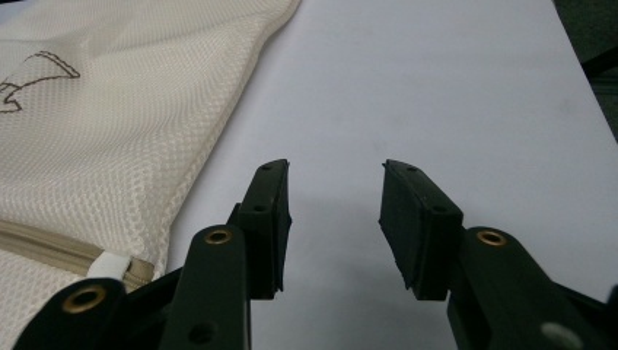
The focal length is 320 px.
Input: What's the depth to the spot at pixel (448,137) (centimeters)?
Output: approx. 16.3cm
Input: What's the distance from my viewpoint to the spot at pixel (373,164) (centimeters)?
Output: approx. 16.1cm
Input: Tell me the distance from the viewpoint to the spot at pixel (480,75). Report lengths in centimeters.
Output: approx. 18.8cm
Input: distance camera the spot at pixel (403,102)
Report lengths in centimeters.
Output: approx. 18.4cm
